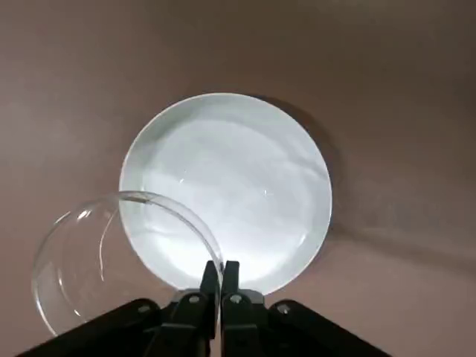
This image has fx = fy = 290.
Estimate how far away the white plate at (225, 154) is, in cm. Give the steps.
True span ≈ 17.9 cm
Opposite edges: (158, 114), (320, 246)
Span in the image = √((320 − 158)² + (246 − 114)²) = 209 px
Distance = focal length × true span / span in the image = 290 × 17.9 / 209 = 24.8 cm
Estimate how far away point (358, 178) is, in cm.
25.3
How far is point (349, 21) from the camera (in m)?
0.23
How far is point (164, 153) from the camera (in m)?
0.26
